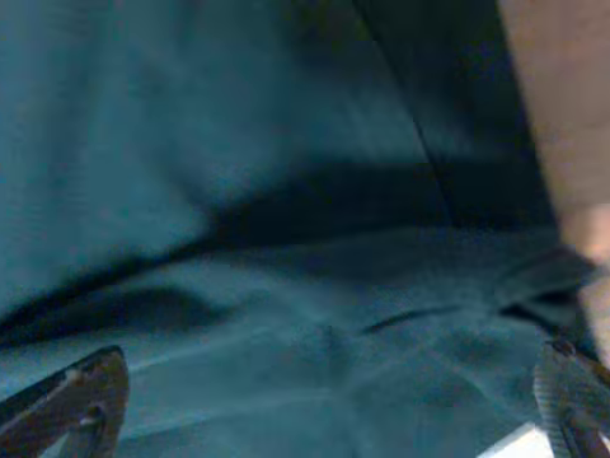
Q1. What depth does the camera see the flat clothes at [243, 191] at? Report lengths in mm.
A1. Its depth is about 159 millimetres.

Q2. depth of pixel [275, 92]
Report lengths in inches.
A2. It's 5.7 inches away.

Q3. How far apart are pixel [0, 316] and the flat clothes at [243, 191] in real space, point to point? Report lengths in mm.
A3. I get 138 millimetres.

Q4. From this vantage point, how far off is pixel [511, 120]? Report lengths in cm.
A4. Approximately 12.7 centimetres.

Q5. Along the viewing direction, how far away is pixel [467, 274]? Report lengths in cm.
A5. Somewhere near 13.8 centimetres.

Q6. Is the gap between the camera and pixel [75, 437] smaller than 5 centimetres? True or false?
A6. False.

